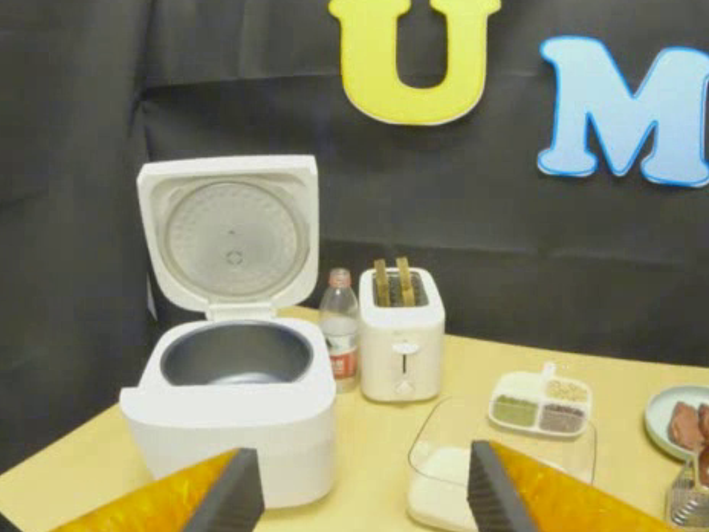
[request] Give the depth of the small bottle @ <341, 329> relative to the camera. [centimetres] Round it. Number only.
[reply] 78
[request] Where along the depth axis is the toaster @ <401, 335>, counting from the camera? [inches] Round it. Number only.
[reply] 28
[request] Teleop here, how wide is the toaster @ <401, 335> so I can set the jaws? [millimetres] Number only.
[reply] 127
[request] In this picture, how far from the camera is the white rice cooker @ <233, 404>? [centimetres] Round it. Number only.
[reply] 49
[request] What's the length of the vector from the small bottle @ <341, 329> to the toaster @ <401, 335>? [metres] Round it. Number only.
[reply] 0.11
